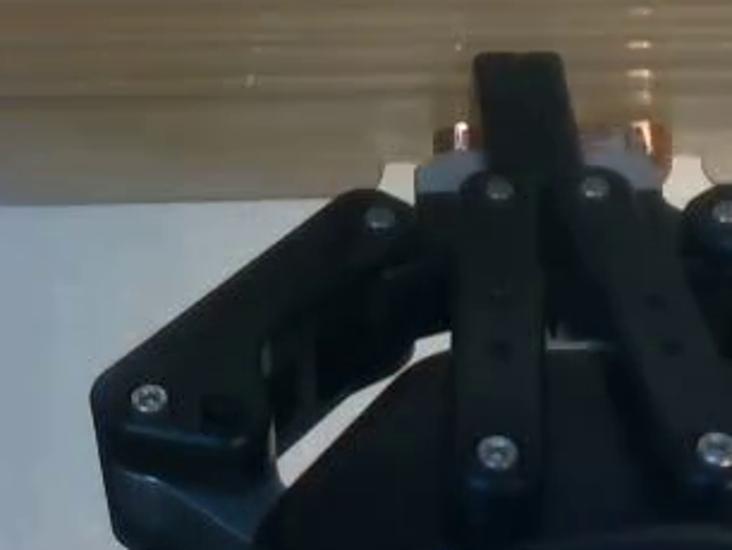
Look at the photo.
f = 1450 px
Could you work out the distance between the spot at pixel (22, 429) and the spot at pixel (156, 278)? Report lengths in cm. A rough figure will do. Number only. 9
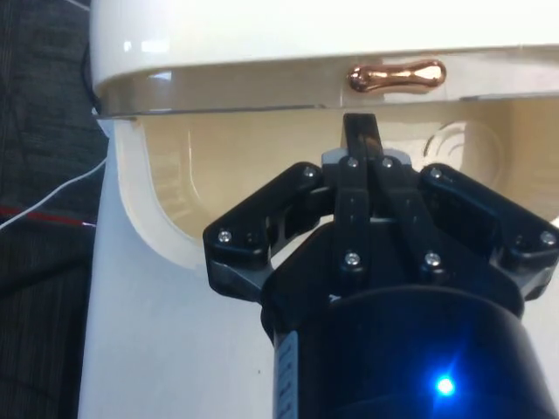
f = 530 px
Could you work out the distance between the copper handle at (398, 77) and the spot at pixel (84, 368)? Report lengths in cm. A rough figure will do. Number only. 46
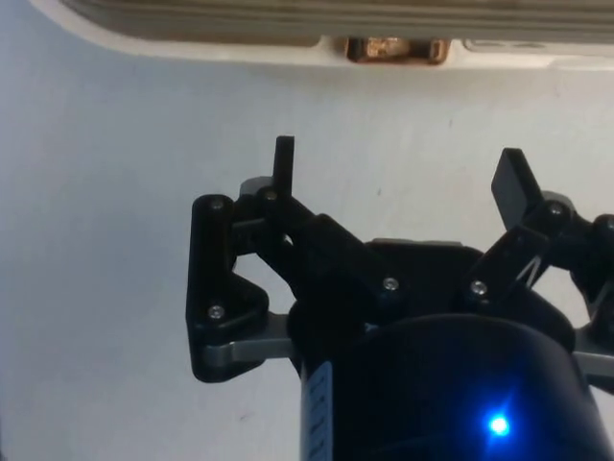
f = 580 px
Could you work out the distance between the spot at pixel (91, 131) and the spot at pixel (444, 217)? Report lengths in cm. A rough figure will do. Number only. 27
